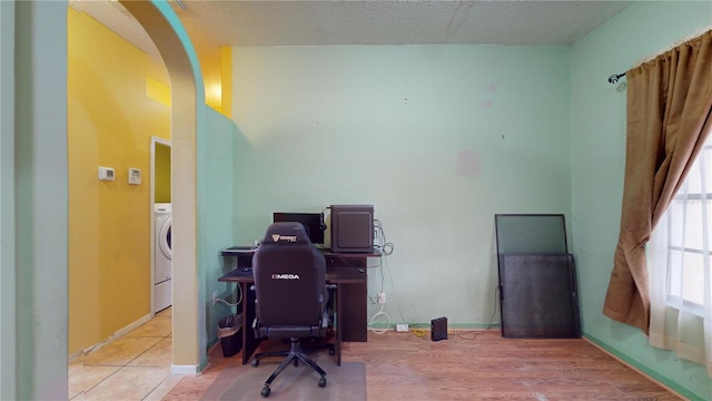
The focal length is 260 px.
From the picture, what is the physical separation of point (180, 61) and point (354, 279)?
219 centimetres

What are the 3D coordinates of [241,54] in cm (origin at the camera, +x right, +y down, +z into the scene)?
(-124, -159, 279)

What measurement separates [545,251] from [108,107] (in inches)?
182

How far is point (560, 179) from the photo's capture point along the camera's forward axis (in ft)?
9.12

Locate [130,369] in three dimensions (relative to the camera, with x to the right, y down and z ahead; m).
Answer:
(-1.84, 1.37, 2.10)

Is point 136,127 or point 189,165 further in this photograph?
point 136,127

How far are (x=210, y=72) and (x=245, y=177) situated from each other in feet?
4.46

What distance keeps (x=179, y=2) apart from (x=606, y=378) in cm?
459

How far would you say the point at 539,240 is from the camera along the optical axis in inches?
109

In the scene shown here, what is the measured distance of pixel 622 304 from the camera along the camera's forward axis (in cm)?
208

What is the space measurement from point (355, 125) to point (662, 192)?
2.52 meters

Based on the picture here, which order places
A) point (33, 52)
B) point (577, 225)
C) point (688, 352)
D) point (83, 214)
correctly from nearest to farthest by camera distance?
point (33, 52)
point (688, 352)
point (83, 214)
point (577, 225)

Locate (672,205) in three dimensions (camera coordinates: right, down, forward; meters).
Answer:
(2.29, 0.04, 1.86)

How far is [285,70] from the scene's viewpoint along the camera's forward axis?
2793 millimetres

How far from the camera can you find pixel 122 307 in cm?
261

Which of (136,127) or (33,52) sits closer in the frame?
(33,52)

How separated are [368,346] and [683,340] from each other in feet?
7.46

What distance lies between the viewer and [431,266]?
2793 millimetres

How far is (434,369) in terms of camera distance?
83.1 inches

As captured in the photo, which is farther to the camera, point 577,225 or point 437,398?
point 577,225

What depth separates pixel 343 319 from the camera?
2.58 m

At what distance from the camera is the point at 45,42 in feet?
3.47

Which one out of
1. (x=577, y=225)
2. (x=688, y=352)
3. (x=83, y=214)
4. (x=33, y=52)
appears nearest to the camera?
(x=33, y=52)
